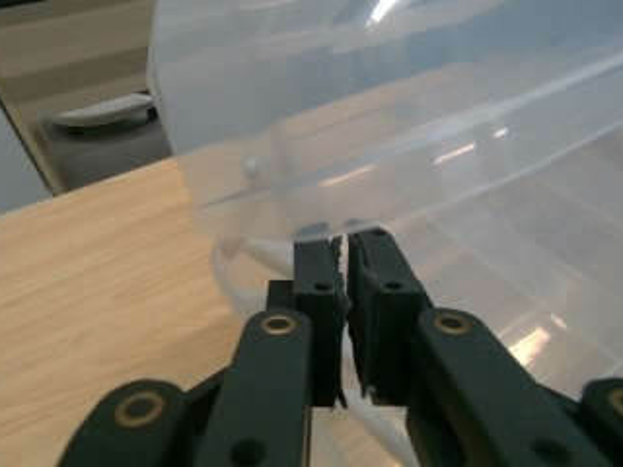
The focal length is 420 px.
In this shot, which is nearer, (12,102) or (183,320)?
(183,320)

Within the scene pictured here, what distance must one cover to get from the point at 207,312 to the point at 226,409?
0.922ft

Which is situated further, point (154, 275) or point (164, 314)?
point (154, 275)

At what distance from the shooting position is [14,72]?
112.9 cm

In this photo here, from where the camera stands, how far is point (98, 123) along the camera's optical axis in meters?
1.73

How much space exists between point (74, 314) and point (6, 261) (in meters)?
0.11

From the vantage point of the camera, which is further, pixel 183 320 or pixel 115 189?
pixel 115 189

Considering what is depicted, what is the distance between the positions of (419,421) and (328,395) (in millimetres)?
17

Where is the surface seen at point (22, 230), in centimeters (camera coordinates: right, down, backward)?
(-28.5, -0.3, -40.3)

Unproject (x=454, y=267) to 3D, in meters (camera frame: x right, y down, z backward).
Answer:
(0.109, 0.026, -0.329)

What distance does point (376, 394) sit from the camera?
0.276ft

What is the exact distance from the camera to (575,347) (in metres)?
0.28

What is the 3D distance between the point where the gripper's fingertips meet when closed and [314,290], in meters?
0.03

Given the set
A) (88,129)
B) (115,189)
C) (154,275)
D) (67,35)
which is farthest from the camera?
(88,129)

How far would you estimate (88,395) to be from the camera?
0.896 ft

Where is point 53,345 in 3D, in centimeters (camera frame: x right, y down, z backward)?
(-19.1, 8.3, -30.4)

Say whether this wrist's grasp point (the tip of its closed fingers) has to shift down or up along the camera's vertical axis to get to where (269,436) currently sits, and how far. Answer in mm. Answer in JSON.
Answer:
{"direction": "down", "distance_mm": 16}

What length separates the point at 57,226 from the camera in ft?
1.33

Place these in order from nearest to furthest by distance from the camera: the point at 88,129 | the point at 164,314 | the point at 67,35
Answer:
1. the point at 164,314
2. the point at 67,35
3. the point at 88,129

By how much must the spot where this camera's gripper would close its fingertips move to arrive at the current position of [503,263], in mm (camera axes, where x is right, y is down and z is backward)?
(143, 16, -218)

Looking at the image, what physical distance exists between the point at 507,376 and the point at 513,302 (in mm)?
273

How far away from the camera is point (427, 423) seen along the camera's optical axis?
0.07m

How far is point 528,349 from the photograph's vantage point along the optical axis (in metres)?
0.28

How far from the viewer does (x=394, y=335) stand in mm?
81

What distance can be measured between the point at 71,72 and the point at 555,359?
1380 millimetres

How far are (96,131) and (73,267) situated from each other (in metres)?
1.69

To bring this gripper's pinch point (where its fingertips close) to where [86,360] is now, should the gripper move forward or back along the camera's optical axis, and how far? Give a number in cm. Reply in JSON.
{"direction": "forward", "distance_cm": 17.9}
